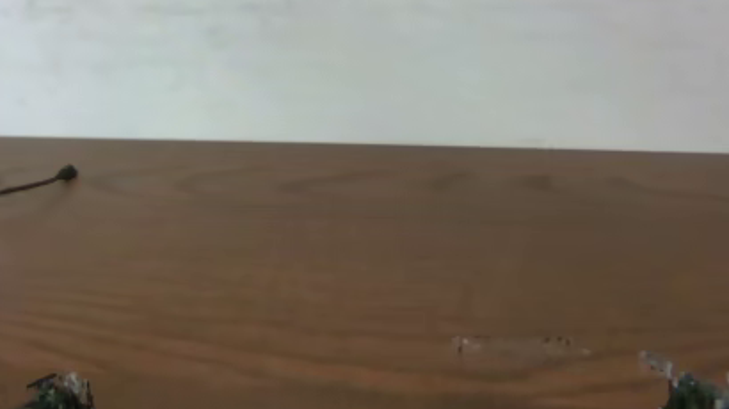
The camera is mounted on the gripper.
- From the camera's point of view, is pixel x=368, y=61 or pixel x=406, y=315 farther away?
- Pixel x=368, y=61
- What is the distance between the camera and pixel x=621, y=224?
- Approximately 47 centimetres
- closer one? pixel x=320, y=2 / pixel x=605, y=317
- Pixel x=605, y=317
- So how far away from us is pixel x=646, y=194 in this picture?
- Approximately 51 centimetres
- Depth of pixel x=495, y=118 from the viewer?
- Approximately 59 centimetres
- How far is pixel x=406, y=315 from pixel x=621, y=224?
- Approximately 21 centimetres
